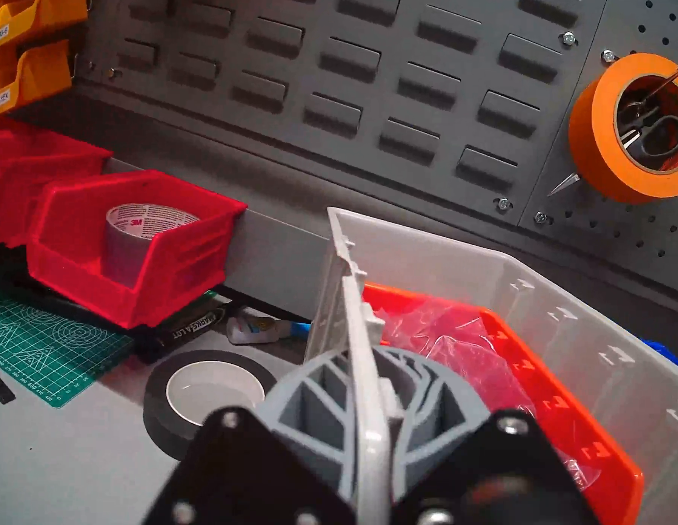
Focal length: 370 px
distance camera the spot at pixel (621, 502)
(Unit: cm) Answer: 11.2
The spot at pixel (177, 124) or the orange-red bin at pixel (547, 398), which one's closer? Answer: orange-red bin at pixel (547, 398)
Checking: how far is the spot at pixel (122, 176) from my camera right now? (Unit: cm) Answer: 31.0
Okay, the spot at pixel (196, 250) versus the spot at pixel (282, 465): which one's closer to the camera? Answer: spot at pixel (282, 465)
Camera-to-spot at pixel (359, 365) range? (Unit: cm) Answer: 9.8
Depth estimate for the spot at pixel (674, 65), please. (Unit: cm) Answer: 21.9
